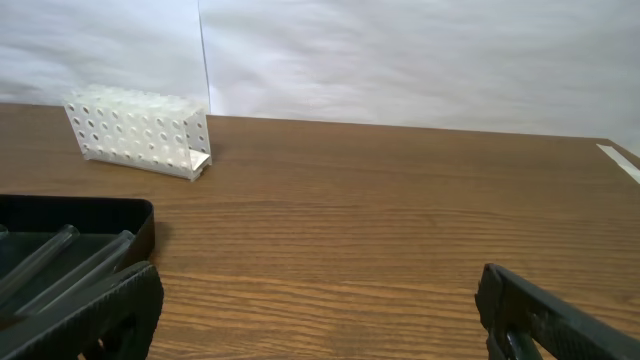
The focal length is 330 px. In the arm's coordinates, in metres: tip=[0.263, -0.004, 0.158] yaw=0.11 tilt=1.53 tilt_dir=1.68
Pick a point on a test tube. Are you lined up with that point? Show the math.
Test tube: pixel (30, 266)
Going straight down, the gripper lands: below the image
Error right in the image ≈ -0.263 m
Error up in the image ≈ 0.144 m
Image right, in the arm's axes = (cos(yaw), sin(yaw)) = (cos(0.11), sin(0.11)) = (0.994, 0.110)
Image up, in the arm's axes = (-sin(yaw), cos(yaw)) = (-0.110, 0.994)
Move = error right · image right + error up · image up = -0.263 · (0.994, 0.110) + 0.144 · (-0.110, 0.994) = (-0.277, 0.114) m
New position = tip + move = (0.263, -0.004) + (-0.277, 0.114) = (-0.014, 0.110) m
Length of the move = √((-0.277)² + 0.114²) = 0.300 m
Lined up (within 0.02 m)? 0.300 ≥ 0.02, so no
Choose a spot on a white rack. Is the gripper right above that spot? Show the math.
White rack: pixel (138, 129)
Going straight down, the gripper lands: below the image
Error right in the image ≈ -0.250 m
Error up in the image ≈ 0.343 m
Image right, in the arm's axes = (cos(yaw), sin(yaw)) = (cos(0.11), sin(0.11)) = (0.994, 0.110)
Image up, in the arm's axes = (-sin(yaw), cos(yaw)) = (-0.110, 0.994)
Move = error right · image right + error up · image up = -0.250 · (0.994, 0.110) + 0.343 · (-0.110, 0.994) = (-0.286, 0.313) m
New position = tip + move = (0.263, -0.004) + (-0.286, 0.313) = (-0.023, 0.309) m
Length of the move = √((-0.286)² + 0.313²) = 0.424 m
Lined up (within 0.02 m)? 0.424 ≥ 0.02, so no
